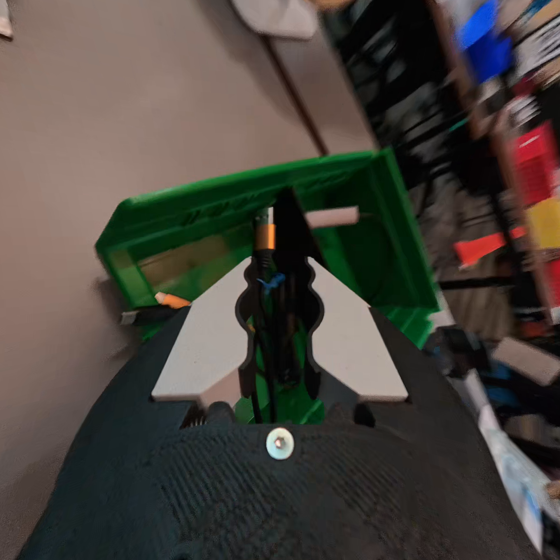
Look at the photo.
Of the black connector at pixel (136, 318) and the white connector at pixel (332, 216), the one sitting further away is the white connector.
From the lens, the green bin at pixel (181, 212) is about 14.4 cm away.
Pixel (468, 180) sits 166.0 cm from the camera.
Seen from the camera, pixel (335, 248) lies further off than pixel (1, 353) by about 20.2 cm.
The green bin at pixel (181, 212) and the black connector at pixel (136, 318) are 6.8 cm apart.
The depth of pixel (512, 427) is 322.6 cm.
Of pixel (181, 364) and pixel (196, 8), the more remote from the camera is pixel (196, 8).
The camera is separated from pixel (410, 38) by 120.4 cm.
